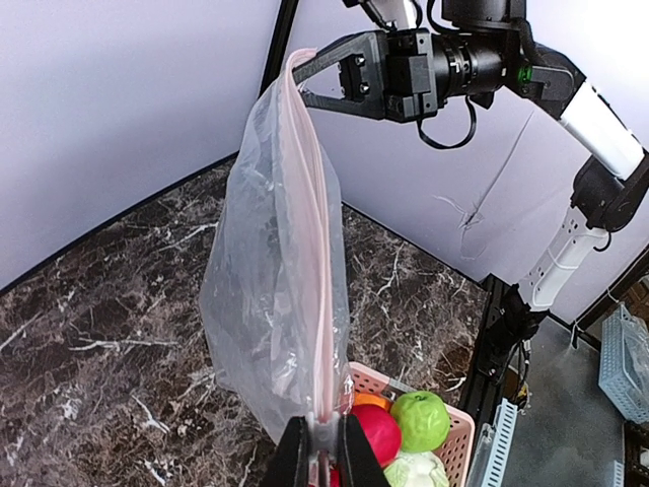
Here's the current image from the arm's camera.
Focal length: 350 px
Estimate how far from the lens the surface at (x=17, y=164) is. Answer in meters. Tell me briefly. Measured from the camera, the surface at (x=17, y=164) is 0.376 meters away.
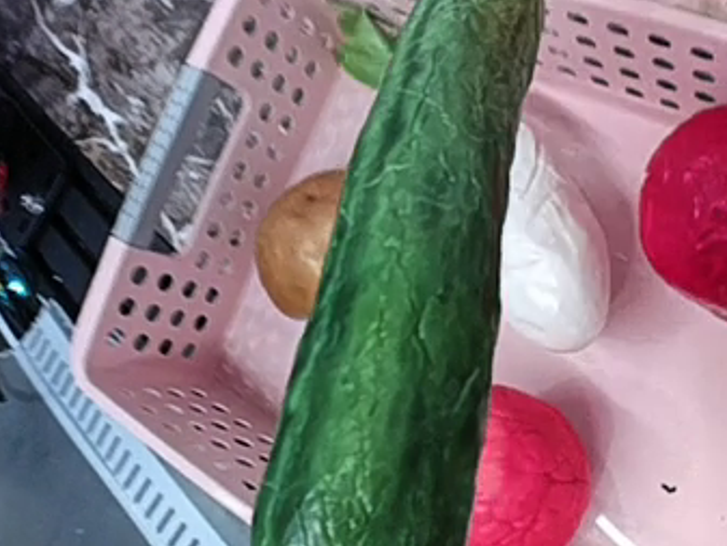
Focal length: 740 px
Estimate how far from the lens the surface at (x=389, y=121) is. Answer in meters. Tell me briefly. Measured from the camera, the surface at (x=389, y=121) is 0.118 meters away.
